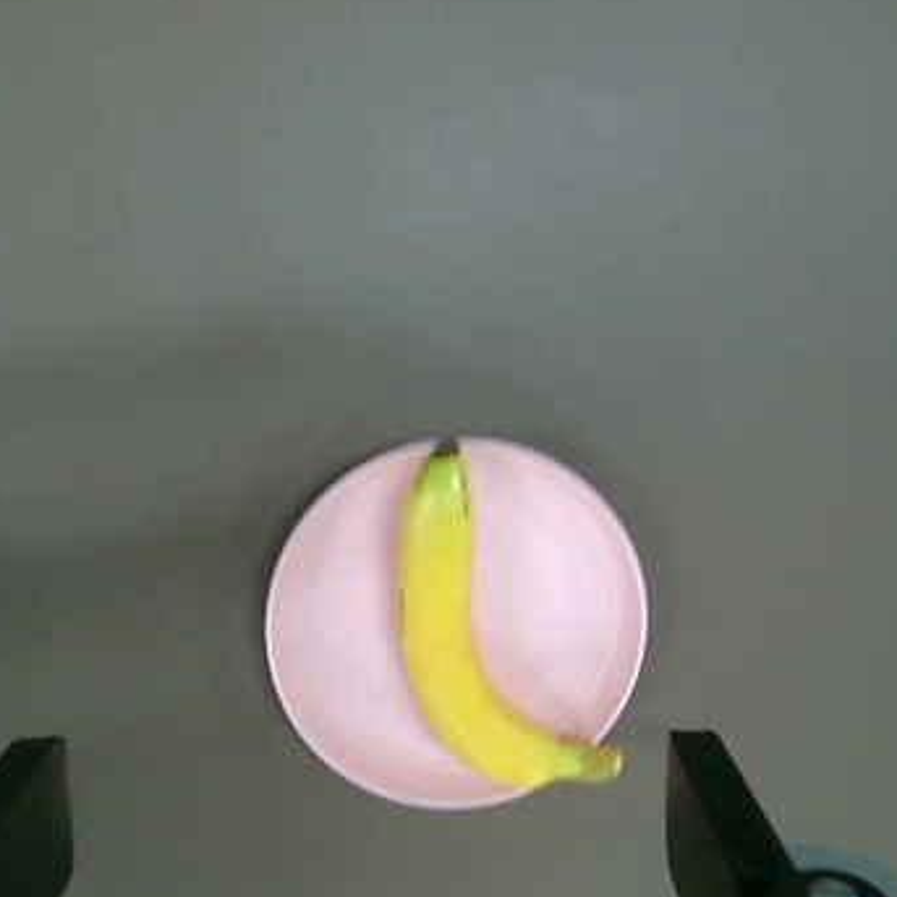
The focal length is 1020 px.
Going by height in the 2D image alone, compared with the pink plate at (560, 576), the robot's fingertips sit lower.
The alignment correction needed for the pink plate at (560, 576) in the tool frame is 8 centimeters right and 9 centimeters down.
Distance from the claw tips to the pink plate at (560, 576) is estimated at 39 centimeters.
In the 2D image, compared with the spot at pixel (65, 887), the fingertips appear higher.
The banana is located 37 centimeters from the end effector's fingertips.
